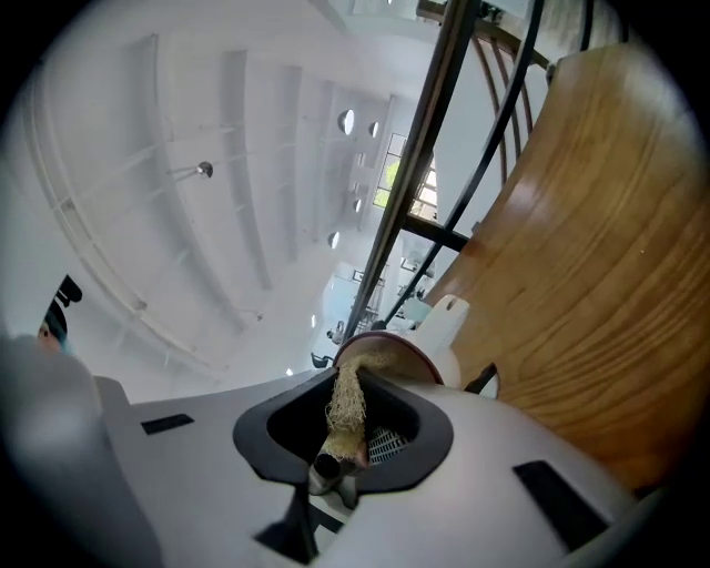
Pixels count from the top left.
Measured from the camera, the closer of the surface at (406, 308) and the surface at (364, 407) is the surface at (364, 407).
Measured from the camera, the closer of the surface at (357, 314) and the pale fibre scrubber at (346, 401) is the pale fibre scrubber at (346, 401).
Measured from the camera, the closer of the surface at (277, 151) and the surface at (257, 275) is the surface at (277, 151).
